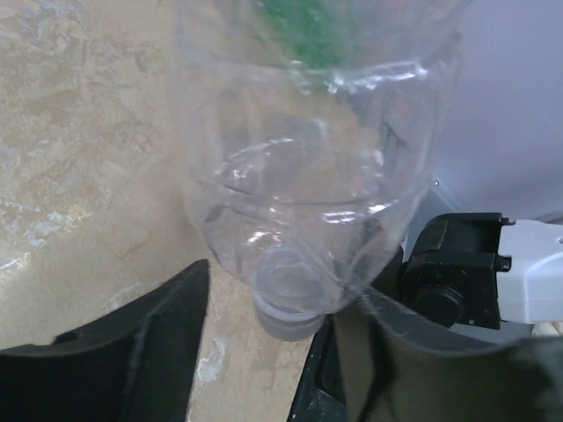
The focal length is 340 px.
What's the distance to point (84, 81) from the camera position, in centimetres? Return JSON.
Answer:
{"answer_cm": 27.2}
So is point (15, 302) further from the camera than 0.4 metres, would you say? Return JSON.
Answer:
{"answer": false}
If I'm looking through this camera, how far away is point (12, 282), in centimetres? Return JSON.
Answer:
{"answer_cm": 20.1}
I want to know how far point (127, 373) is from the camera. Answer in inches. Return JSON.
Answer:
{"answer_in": 2.9}
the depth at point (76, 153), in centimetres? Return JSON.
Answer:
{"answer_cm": 24.9}
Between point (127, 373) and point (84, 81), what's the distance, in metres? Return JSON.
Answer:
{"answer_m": 0.275}
